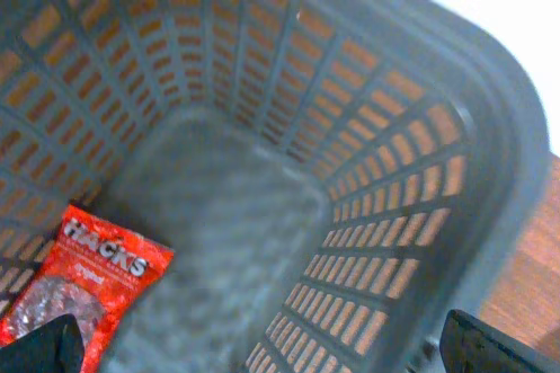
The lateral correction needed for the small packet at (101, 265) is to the left.
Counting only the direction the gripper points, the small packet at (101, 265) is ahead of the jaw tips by 22.4 cm.
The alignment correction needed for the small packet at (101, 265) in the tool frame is 16.0 cm left and 14.0 cm down.
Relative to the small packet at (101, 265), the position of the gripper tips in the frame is lower.
